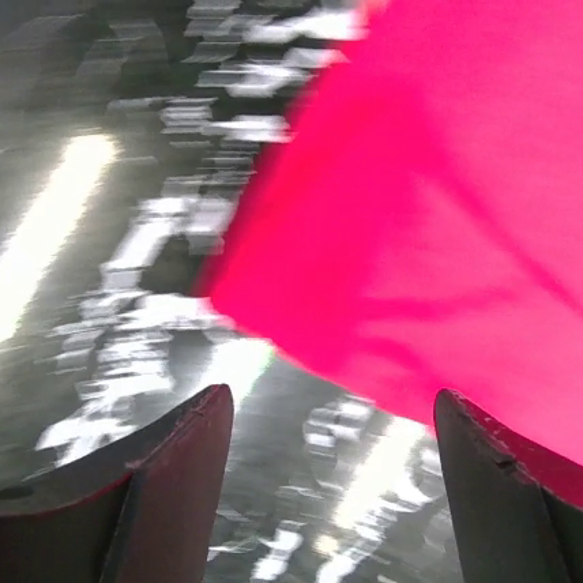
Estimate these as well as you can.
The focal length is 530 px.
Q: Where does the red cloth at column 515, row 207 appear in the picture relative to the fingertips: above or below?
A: above
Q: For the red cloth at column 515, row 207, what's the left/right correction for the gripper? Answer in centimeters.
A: right by 8.0
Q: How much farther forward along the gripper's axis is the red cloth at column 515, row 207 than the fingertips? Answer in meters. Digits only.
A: 0.115
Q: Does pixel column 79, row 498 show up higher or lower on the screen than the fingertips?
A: lower
